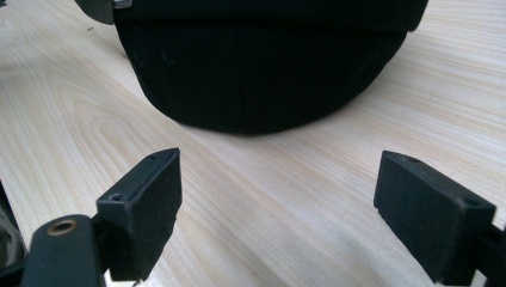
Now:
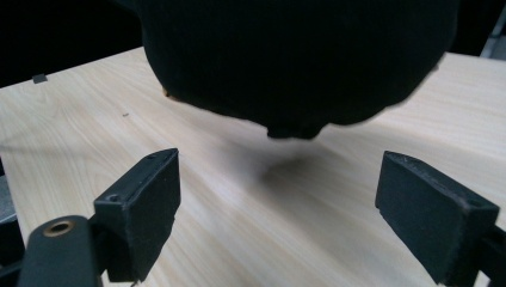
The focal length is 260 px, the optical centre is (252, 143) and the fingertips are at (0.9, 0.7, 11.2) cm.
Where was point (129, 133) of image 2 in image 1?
[95, 44]
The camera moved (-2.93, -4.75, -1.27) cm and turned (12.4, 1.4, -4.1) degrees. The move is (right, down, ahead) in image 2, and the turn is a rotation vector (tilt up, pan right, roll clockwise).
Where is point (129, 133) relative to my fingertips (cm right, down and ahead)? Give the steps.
In image 1: (95, 44)
Lens distortion: small
Without the rotation = (95, 44) rotated by (-12.4, -1.4, 4.1) degrees = (101, 93)
Parallax in y = 93 - 133 = -40 px
Pixels from centre = 93 - 143 = -50 px
Depth = (focal length * move down - pixels from centre * move ahead) / parallax = (260 * (-4.75) - (-50) * (-1.27)) / (-40) = (-1235 - 63.5) / (-40) = -1298.5 / (-40) = 32.5 cm
Right of the camera = (x - centre x) * depth / focal length = (129 - 252) * 32.5 / 260 = -15.4 cm
Down from the camera = (y - centre y) * depth / focal length = (133 - 143) * 32.5 / 260 = -1.2 cm
From the fingertips = (right, down, depth) - fingertips = (-15.4, -1.2, 32.5) - (0.9, 0.7, 11.2) = (-16.3, -1.9, 21.3) cm
Would closing now pinch that exact spot? no
